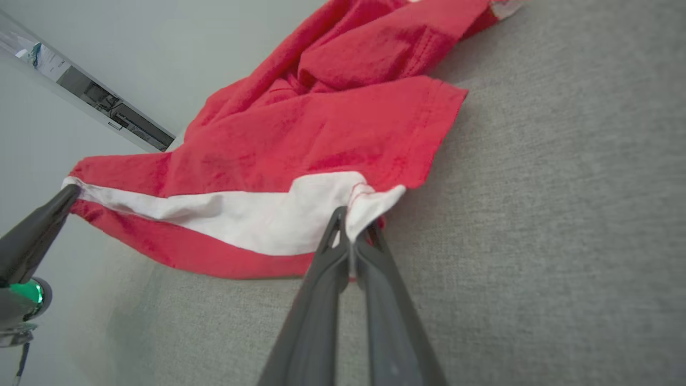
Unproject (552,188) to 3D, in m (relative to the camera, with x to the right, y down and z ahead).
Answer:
(0.080, -0.001, 0.099)

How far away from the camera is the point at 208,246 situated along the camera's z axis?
0.19m

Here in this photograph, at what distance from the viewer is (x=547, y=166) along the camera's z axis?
103mm

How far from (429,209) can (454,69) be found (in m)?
0.09

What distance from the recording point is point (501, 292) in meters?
0.09

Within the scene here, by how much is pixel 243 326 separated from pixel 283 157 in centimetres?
10.5

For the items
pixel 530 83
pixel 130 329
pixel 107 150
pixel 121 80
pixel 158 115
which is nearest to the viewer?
pixel 530 83

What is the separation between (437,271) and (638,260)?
2.47 inches

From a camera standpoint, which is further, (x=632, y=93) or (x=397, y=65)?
(x=397, y=65)

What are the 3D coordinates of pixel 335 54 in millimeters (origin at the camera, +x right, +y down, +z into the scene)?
(-4, -84, 161)

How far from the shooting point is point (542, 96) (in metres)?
0.12

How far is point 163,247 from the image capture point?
209 millimetres

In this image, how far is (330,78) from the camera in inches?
6.46

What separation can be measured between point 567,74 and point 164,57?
3.430ft

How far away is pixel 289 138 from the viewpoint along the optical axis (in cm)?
16.1

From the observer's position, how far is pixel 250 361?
0.15 metres

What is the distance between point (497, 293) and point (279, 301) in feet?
0.36

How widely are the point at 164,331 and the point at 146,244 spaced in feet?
0.23

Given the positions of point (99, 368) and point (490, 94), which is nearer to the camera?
point (490, 94)

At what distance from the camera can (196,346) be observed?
17.8 cm

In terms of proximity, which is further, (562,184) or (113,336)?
(113,336)

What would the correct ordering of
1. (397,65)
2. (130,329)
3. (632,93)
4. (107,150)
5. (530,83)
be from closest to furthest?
(632,93) → (530,83) → (397,65) → (130,329) → (107,150)

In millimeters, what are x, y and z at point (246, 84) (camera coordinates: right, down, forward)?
(-71, -79, 195)
